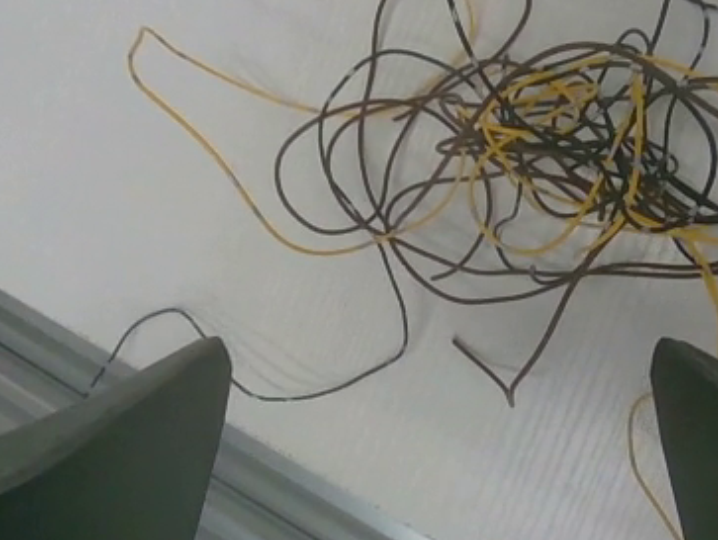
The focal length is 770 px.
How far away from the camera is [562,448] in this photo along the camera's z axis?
11.00 inches

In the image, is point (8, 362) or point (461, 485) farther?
point (8, 362)

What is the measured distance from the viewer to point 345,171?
1.034 ft

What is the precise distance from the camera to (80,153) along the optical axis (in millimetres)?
375

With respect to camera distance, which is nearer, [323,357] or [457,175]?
[457,175]

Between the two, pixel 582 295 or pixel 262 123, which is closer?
pixel 582 295

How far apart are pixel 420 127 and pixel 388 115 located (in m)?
0.01

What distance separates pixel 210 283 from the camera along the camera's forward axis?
1.133 feet

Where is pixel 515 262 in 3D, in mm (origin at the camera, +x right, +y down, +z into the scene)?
(59, -3, 285)

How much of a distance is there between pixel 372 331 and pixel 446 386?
3.7cm

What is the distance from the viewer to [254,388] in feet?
1.11

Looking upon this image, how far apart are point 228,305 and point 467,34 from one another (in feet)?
0.50

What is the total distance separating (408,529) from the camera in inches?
12.13

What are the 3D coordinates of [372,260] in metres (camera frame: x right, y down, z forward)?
(0.006, -0.004, 0.311)

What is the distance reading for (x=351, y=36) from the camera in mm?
312

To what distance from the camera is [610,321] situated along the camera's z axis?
27.0cm

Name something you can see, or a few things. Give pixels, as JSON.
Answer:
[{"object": "cables", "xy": [580, 157]}, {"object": "dark strand", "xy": [315, 394]}]

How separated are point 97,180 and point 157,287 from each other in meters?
0.06
